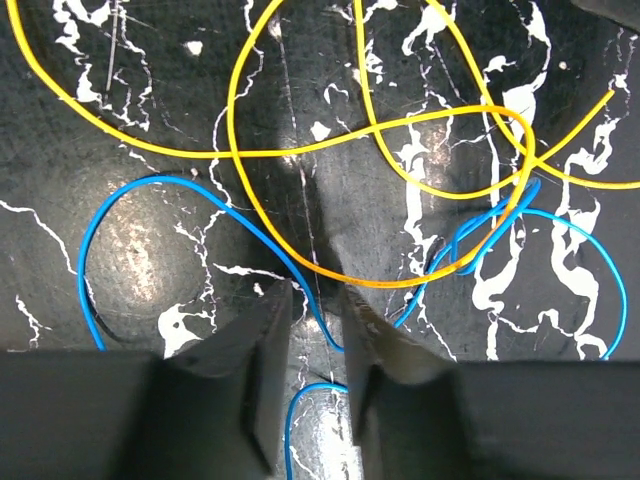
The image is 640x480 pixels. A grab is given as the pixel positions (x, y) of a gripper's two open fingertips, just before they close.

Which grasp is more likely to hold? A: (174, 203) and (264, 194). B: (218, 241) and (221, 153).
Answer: B

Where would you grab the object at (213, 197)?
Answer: [[193, 225], [228, 158]]

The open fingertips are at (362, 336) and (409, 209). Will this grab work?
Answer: Yes

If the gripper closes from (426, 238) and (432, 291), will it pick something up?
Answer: Yes

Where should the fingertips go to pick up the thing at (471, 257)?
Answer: [[418, 231], [424, 301]]

